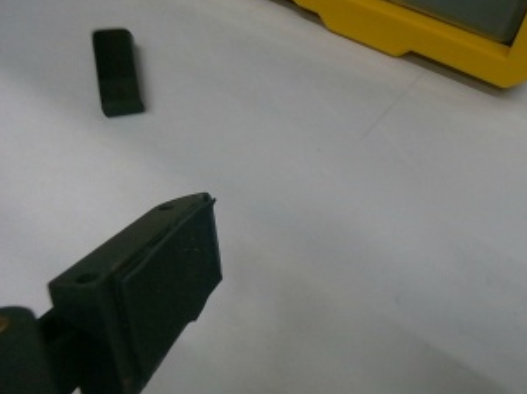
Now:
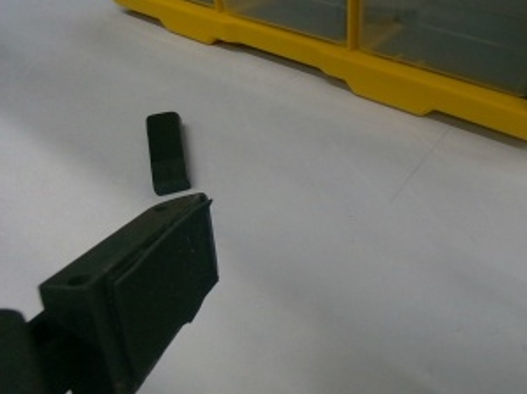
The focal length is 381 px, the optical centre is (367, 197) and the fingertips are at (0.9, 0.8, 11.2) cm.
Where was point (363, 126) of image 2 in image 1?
[335, 63]
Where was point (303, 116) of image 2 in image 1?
[272, 47]
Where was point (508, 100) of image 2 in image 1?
[486, 44]
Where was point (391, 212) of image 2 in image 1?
[362, 150]
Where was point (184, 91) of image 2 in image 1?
[138, 11]
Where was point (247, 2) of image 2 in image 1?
out of view
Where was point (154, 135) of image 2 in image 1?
[102, 52]
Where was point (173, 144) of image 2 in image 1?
[125, 62]
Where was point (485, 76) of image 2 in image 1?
[465, 17]
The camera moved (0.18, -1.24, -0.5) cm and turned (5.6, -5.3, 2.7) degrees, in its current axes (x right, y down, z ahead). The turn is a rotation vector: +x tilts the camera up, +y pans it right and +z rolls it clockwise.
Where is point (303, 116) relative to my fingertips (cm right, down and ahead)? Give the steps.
In image 1: (272, 47)
Lens distortion: small
With the camera's turn undone = (272, 47) rotated by (-5.6, 5.3, -2.7) degrees = (305, 94)
Shift in y = 94 − 116 = -22 px
Pixels from centre = 94 − 197 = -103 px
Depth = (focal length × move down − pixels from centre × move ahead) ÷ shift = (381 × (-1.24) − (-103) × (-0.5)) ÷ (-22) = (-472.44 − 51.5) ÷ (-22) = -523.94 ÷ (-22) = 23.8 cm
Right of the camera = (x − centre x) × depth ÷ focal length = (303 − 367) × 23.8 ÷ 381 = -4.0 cm
Down from the camera = (y − centre y) × depth ÷ focal length = (116 − 197) × 23.8 ÷ 381 = -5.1 cm
From the fingertips = (right, down, depth) − fingertips = (-4.0, -5.1, 23.8) − (0.9, 0.8, 11.2) = (-4.9, -5.9, 12.6) cm
Would closing now pinch that exact spot? no
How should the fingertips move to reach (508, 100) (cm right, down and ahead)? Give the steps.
In image 1: (486, 44)
Lens distortion: small
With the camera's turn undone = (486, 44) rotated by (-5.6, 5.3, -2.7) degrees = (514, 75)
Shift in y = 75 − 100 = -25 px
Pixels from centre = 75 − 197 = -122 px
Depth = (focal length × move down − pixels from centre × move ahead) ÷ shift = (381 × (-1.24) − (-122) × (-0.5)) ÷ (-25) = (-472.44 − 61) ÷ (-25) = -533.44 ÷ (-25) = 21.3 cm
Right of the camera = (x − centre x) × depth ÷ focal length = (508 − 367) × 21.3 ÷ 381 = 7.9 cm
Down from the camera = (y − centre y) × depth ÷ focal length = (100 − 197) × 21.3 ÷ 381 = -5.4 cm
From the fingertips = (right, down, depth) − fingertips = (7.9, -5.4, 21.3) − (0.9, 0.8, 11.2) = (7.0, -6.2, 10.1) cm
Would closing now pinch that exact spot? no
